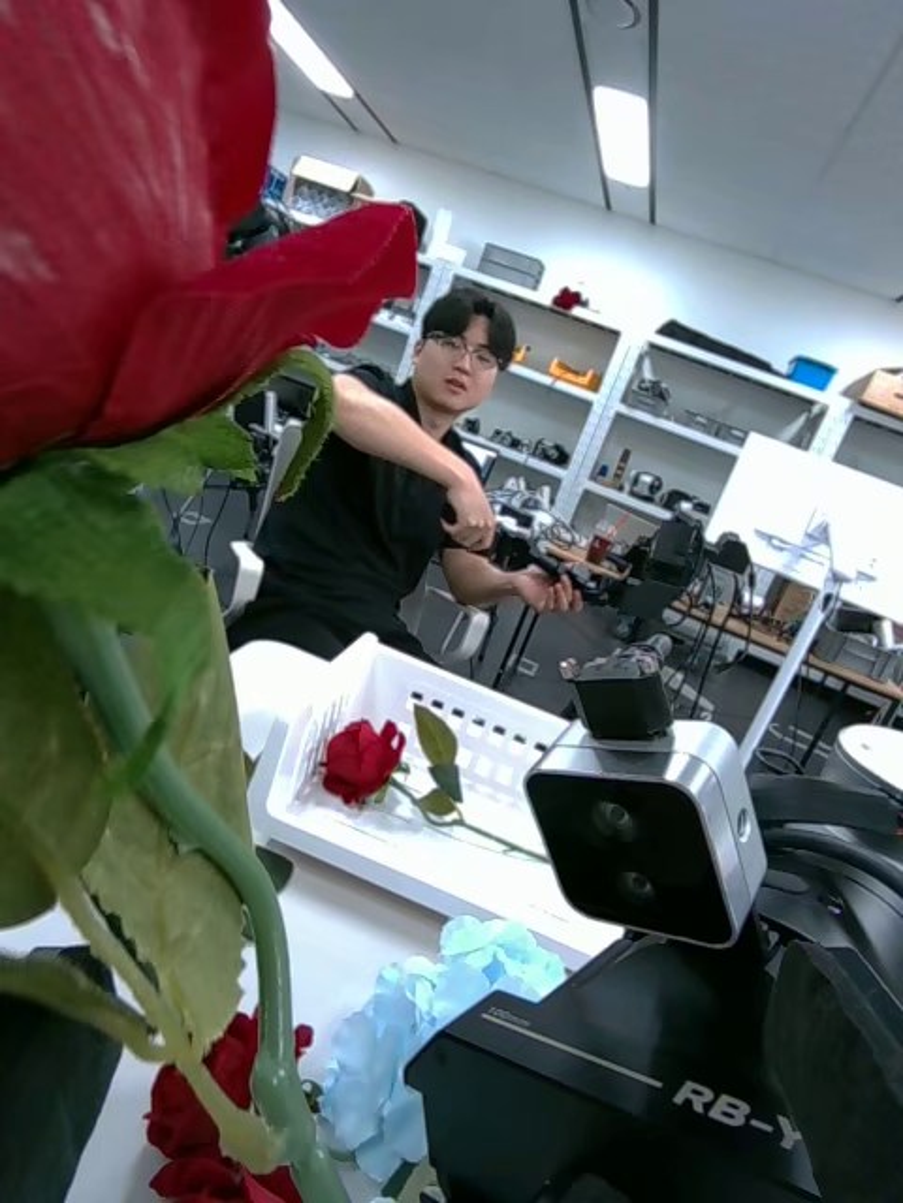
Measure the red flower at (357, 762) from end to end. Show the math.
Real size ≈ 8.9 cm
Edge pixels: (329, 791), (394, 726)
Size in the image = √((394 - 329)² + (791 - 726)²) = 92 px
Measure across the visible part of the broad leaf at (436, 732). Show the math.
Real size ≈ 5.1 cm
Edge pixels: (432, 711), (442, 763)
Size in the image = √((442 - 432)² + (763 - 711)²) = 53 px
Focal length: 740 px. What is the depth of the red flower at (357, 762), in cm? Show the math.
Distance from the camera = focal length × real size / size in the image = 740 × 8.9 / 92 = 71.6 cm
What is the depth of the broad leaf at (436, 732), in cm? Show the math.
Distance from the camera = focal length × real size / size in the image = 740 × 5.1 / 53 = 71.2 cm
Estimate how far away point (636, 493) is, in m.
5.532
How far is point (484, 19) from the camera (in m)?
3.613
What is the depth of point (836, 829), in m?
0.235
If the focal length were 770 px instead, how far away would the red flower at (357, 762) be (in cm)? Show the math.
Distance from the camera = focal length × real size / size in the image = 770 × 8.9 / 92 = 74.5 cm
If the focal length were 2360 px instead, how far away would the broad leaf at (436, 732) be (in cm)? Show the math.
Distance from the camera = focal length × real size / size in the image = 2360 × 5.1 / 53 = 227.1 cm
